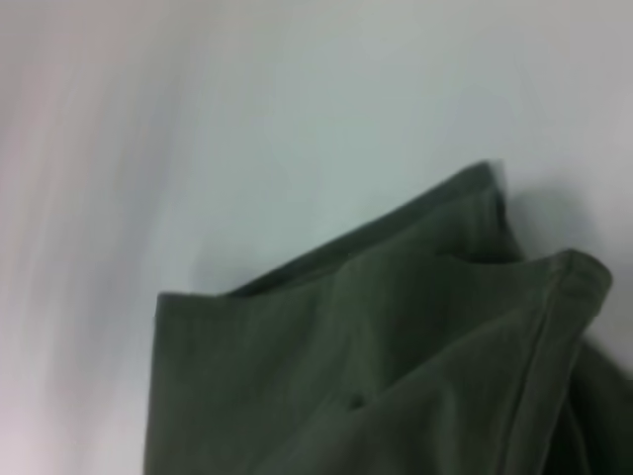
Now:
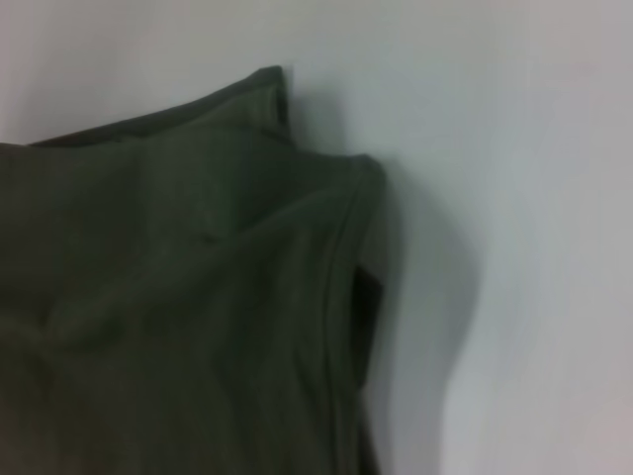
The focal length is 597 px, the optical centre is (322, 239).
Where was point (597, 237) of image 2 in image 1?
[587, 154]
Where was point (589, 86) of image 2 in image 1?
[576, 19]
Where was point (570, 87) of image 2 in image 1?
[559, 23]
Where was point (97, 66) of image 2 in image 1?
[172, 72]
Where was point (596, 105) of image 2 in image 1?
[583, 35]
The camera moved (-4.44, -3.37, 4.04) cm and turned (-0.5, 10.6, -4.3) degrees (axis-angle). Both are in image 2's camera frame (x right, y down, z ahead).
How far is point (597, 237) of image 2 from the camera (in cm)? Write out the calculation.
Same point in image 1: (587, 154)
Lens distortion: small
Without the rotation = (587, 154) rotated by (0.5, -10.6, 4.3) degrees = (469, 169)
Disparity in x = 469 - 597 = -128 px
Pixels from centre = 469 - 322 = 147 px
Depth = (focal length * move right - pixels from centre * move ahead) / disparity = (597 * (-4.44) - 147 * 4.04) / (-128) = (-2650.68 - 593.88) / (-128) = -3244.56 / (-128) = 25.3 cm
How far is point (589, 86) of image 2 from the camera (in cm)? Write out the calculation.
Same point in image 1: (576, 19)
Lens distortion: small
Without the rotation = (576, 19) rotated by (0.5, -10.6, 4.3) degrees = (469, 41)
Disparity in x = 469 - 589 = -120 px
Pixels from centre = 469 - 322 = 147 px
Depth = (focal length * move right - pixels from centre * move ahead) / disparity = (597 * (-4.44) - 147 * 4.04) / (-120) = (-2650.68 - 593.88) / (-120) = -3244.56 / (-120) = 27.0 cm
